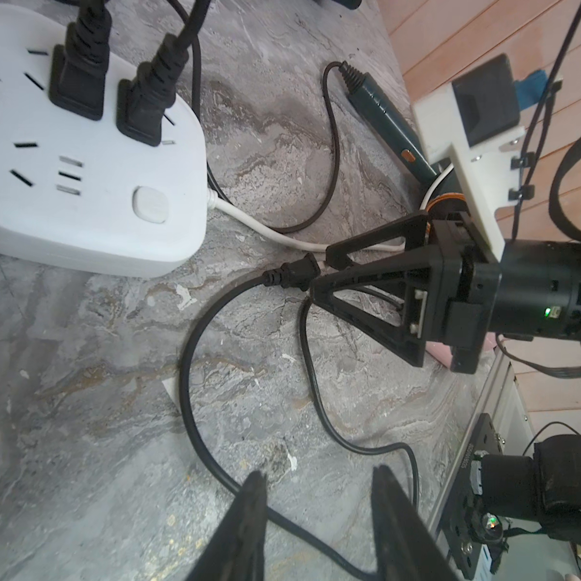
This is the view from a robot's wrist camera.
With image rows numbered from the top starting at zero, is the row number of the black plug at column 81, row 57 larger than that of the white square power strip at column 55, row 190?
No
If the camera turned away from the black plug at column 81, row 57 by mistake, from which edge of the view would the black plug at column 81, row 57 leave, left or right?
Left
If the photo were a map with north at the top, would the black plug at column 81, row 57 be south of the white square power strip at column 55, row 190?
No
